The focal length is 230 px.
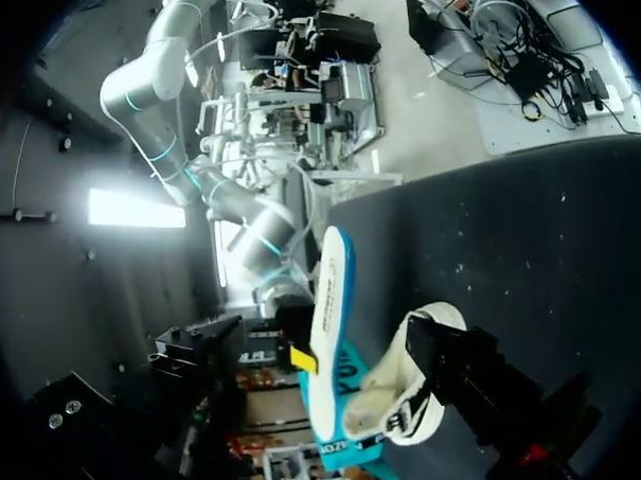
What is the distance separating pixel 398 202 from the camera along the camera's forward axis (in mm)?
328

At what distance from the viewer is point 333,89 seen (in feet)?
5.146

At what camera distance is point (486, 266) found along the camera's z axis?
0.173m

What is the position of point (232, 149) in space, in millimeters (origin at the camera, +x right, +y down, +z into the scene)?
(-800, -818, 1811)

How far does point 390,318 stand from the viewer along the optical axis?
0.373 metres

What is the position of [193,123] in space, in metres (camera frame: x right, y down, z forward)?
(-2.672, -2.446, 3.684)

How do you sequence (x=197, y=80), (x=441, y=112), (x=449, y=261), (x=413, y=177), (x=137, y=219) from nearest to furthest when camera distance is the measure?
1. (x=449, y=261)
2. (x=441, y=112)
3. (x=413, y=177)
4. (x=137, y=219)
5. (x=197, y=80)

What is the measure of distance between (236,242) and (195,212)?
4.858m

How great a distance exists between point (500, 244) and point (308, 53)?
220.2 cm

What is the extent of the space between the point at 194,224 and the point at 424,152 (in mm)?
4778

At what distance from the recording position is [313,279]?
1440mm

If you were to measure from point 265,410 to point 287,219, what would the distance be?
3285 millimetres

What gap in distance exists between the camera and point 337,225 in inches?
25.71

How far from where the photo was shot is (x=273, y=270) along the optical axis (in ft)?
1.488

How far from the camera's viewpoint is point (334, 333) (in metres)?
0.162

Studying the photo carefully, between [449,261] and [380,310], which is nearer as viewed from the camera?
[449,261]

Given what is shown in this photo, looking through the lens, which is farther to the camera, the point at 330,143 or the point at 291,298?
the point at 330,143

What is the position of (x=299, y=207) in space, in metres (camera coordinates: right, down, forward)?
(-0.137, -0.213, 1.441)

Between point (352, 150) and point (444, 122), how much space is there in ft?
3.940

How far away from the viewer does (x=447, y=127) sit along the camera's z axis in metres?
0.954

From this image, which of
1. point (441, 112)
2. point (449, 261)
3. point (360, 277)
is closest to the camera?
point (449, 261)

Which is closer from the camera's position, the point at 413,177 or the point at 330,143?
the point at 413,177

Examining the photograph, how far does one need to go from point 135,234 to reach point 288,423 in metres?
3.352
